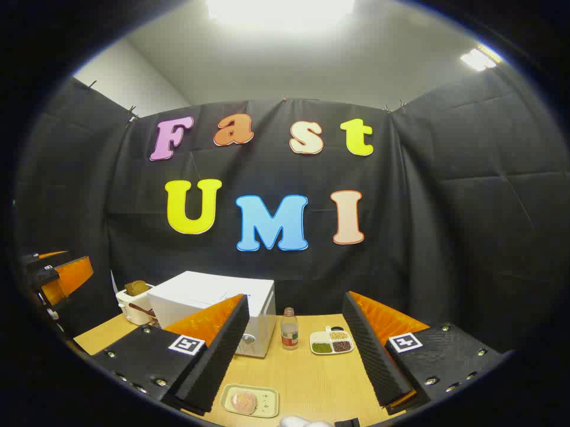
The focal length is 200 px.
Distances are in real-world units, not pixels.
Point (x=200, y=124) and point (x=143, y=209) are 25 inches apart.
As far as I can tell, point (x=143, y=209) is 33 inches from the camera.
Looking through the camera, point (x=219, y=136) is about 36 inches away.
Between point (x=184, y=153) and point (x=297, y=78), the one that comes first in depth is point (x=184, y=153).
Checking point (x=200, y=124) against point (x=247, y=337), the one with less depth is point (x=247, y=337).
